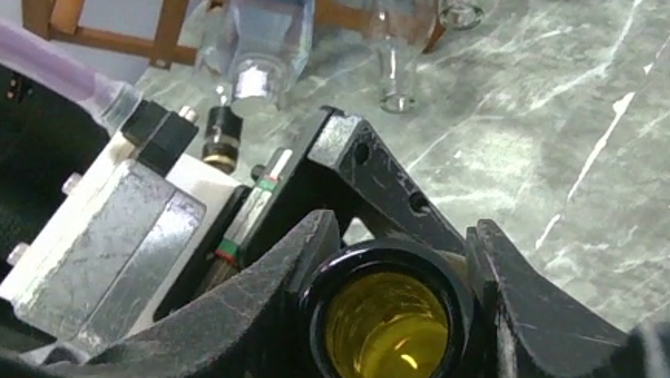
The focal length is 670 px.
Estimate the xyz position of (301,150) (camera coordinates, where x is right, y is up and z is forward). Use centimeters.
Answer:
(-1.0, 1.3, 22.3)

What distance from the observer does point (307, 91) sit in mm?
656

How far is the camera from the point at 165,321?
9.4 cm

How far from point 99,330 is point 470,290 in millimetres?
97

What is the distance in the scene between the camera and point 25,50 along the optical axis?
18.8cm

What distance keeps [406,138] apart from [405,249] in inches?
18.44

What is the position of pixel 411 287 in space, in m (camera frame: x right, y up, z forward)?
(0.014, -0.018, 0.120)

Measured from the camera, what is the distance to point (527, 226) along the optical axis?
492mm

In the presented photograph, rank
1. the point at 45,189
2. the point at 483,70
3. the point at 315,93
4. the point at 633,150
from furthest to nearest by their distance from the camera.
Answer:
the point at 315,93
the point at 483,70
the point at 633,150
the point at 45,189

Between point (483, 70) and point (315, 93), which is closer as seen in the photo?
point (483, 70)

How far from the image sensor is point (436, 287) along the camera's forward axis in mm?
116

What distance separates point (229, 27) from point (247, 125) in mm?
193

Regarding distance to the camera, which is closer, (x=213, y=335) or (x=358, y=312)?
(x=213, y=335)

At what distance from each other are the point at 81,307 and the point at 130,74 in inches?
26.66

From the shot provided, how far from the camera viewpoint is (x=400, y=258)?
0.381 feet

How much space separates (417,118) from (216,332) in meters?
0.507

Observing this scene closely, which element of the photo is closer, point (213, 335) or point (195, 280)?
point (213, 335)

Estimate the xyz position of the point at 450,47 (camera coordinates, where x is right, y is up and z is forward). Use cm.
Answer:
(10.5, 12.9, 59.3)

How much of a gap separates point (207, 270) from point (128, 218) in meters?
0.049

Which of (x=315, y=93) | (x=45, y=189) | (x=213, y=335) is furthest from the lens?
(x=315, y=93)

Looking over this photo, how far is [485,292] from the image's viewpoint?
110mm

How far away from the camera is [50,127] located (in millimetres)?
230

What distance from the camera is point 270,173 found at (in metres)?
0.224
